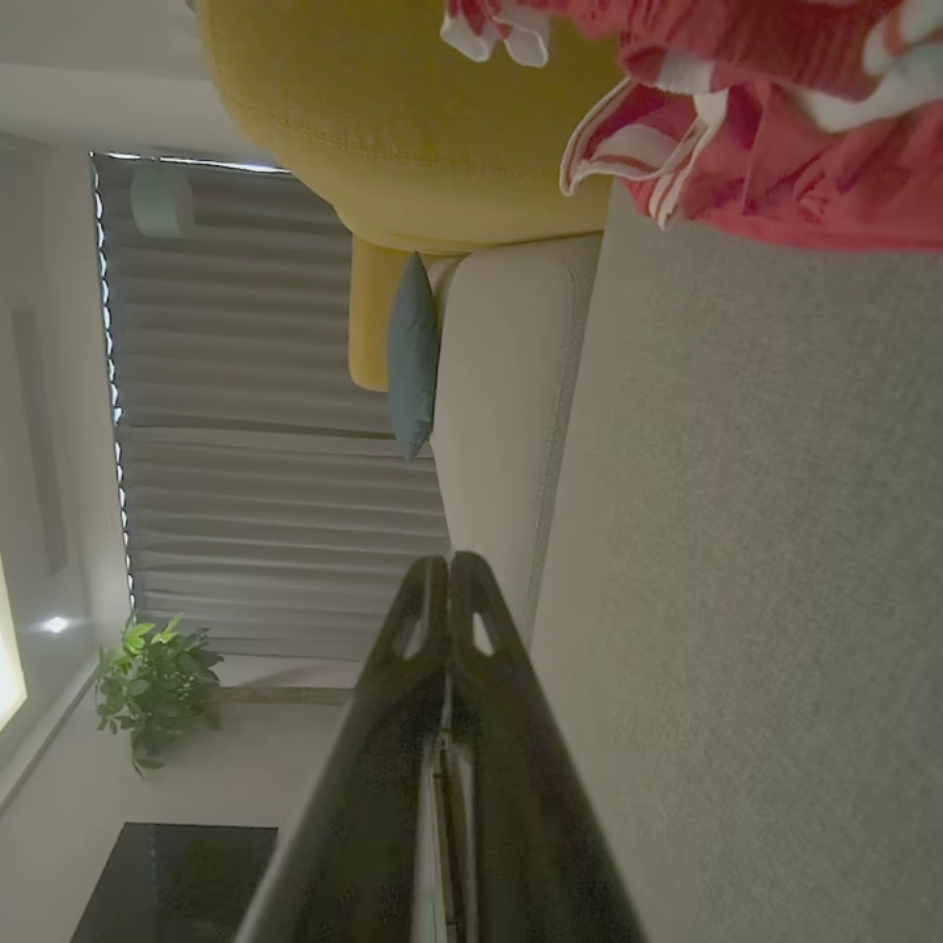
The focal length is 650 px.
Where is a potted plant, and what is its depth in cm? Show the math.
Location: (153, 688)
Opposite edges: (99, 728), (208, 639)
Size in pixels = sqrt((208 - 99)^2 + (728 - 639)^2) = 141 px
Actual size: about 75.8 cm
Depth = focal length * actual size / size in pixels = 650 * 75.8 / 141 = 349.4 cm
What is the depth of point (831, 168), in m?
0.15
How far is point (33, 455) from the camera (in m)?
3.53
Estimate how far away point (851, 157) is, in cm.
14.8
